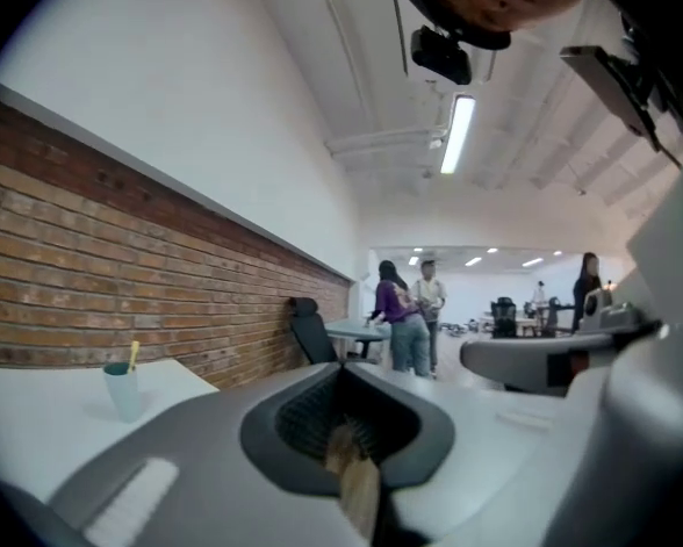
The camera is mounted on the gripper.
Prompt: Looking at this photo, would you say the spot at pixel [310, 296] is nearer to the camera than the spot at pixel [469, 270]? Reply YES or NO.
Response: YES.

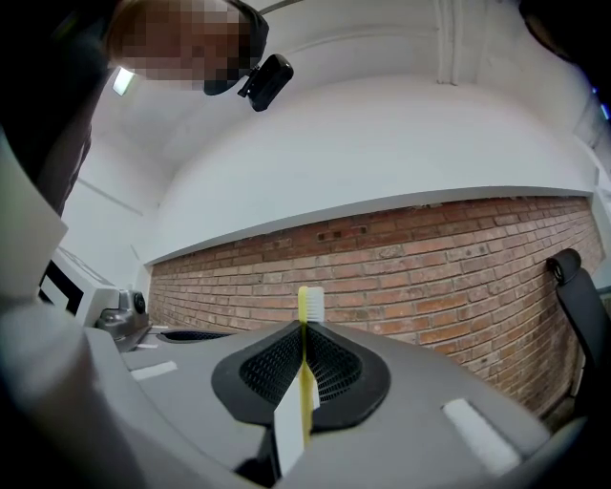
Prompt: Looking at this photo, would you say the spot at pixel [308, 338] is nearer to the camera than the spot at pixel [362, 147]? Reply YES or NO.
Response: YES.

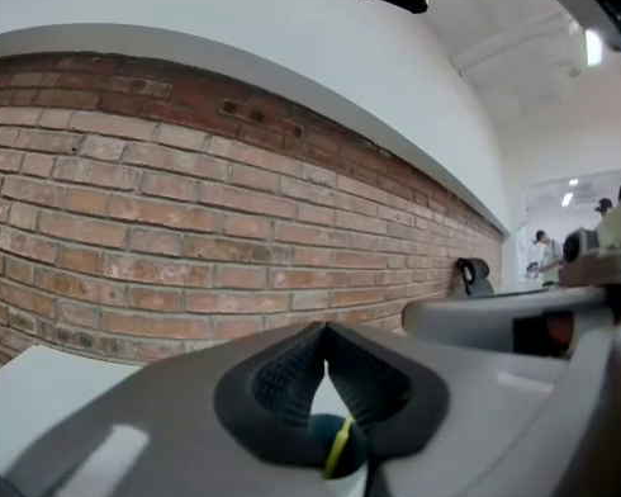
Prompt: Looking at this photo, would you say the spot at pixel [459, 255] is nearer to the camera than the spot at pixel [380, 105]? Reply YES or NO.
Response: NO.

